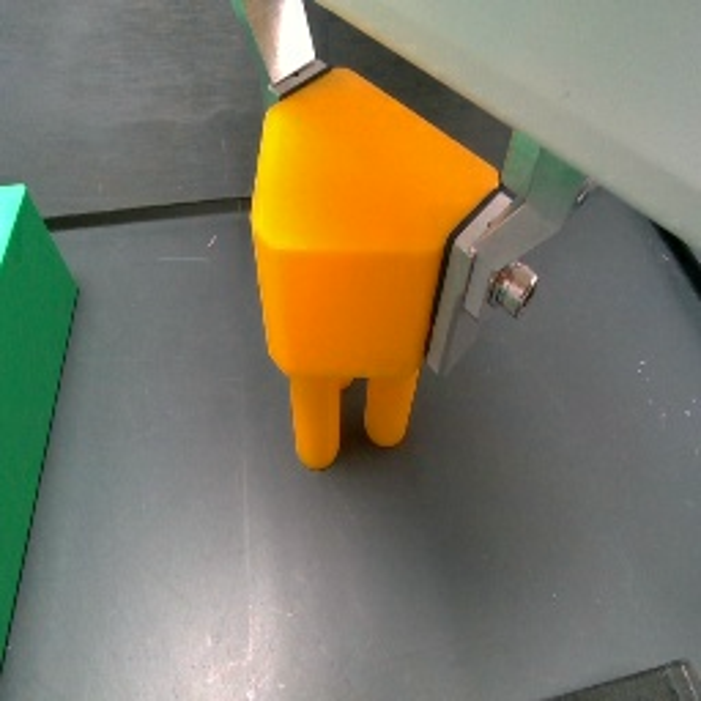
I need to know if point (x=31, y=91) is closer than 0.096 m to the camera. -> Nope
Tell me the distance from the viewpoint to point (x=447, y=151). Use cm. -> About 12.3 cm.
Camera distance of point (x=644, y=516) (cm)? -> I'd say 17.7 cm.
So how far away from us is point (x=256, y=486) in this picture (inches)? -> About 7.1 in.
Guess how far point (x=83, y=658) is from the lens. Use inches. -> Close to 5.9 in.
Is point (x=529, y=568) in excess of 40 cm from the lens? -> Nope
